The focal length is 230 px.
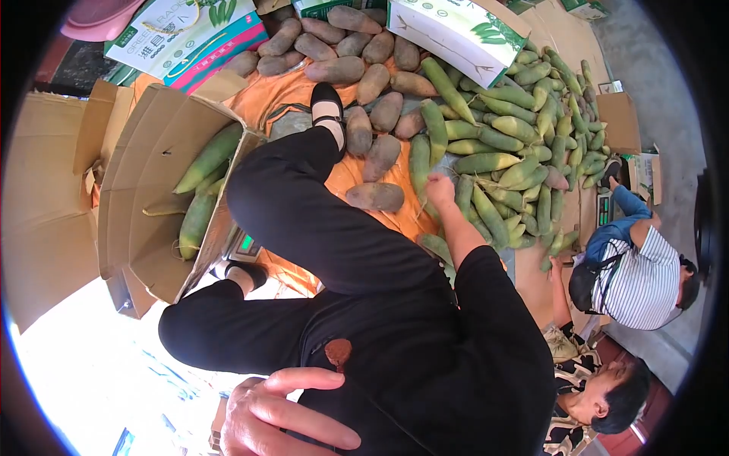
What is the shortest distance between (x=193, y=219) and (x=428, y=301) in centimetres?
46.6

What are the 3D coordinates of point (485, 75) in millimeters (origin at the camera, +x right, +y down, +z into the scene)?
(338, -400, 453)

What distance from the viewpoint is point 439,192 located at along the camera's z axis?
1.651 feet

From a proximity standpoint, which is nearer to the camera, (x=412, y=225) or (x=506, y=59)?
(x=506, y=59)

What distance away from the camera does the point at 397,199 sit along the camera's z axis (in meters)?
0.631

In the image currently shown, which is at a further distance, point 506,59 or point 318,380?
point 506,59

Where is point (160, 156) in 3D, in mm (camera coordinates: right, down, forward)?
(-347, -123, 284)

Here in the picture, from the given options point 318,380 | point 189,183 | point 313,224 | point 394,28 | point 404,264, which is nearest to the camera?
point 318,380

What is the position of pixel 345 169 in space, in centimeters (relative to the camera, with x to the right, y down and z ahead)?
(-3.6, -16.7, 66.4)

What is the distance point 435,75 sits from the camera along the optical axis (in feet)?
1.749

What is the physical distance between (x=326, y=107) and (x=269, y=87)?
0.647 ft

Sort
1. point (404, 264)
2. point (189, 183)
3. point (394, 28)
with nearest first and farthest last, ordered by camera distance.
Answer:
point (404, 264) < point (189, 183) < point (394, 28)

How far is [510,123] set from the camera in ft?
1.680

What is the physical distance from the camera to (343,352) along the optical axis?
26.2cm

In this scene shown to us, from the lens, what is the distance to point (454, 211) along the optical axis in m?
0.443

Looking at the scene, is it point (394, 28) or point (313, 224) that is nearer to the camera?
point (313, 224)

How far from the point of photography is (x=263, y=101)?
571 mm

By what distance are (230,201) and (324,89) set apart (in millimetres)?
483

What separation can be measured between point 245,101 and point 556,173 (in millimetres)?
1075

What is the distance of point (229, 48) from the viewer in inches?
17.17

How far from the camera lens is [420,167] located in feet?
2.076

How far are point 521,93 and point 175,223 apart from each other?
1.053 meters

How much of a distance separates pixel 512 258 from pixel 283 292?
89.7cm
